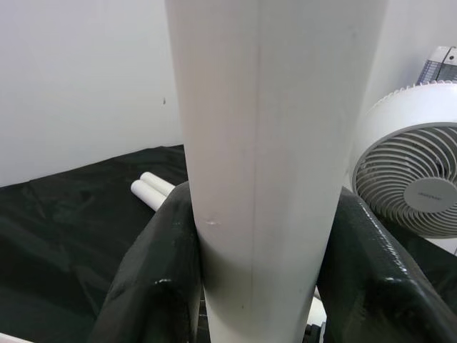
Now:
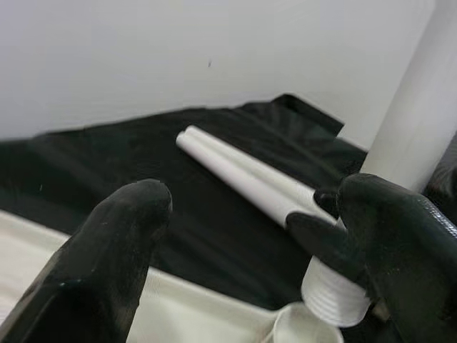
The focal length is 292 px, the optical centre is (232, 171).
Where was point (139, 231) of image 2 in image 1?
on the gripper
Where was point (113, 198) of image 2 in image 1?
on the gripper
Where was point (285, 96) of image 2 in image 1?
hidden
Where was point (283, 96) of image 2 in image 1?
hidden
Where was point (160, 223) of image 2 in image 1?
on the gripper
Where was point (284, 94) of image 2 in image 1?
hidden
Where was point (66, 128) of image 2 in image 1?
[8, 186]
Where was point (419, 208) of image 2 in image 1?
on the gripper
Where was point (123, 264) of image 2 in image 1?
on the gripper
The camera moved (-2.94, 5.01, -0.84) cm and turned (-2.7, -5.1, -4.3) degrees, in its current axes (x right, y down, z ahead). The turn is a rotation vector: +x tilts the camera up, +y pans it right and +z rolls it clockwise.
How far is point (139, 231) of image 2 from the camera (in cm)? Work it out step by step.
Match in image 1: it moves with the camera, so can't triangulate
Depth by eye ≈ 7.2 cm
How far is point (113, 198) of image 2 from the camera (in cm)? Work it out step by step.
Match in image 1: it moves with the camera, so can't triangulate
Depth by eye ≈ 7.9 cm
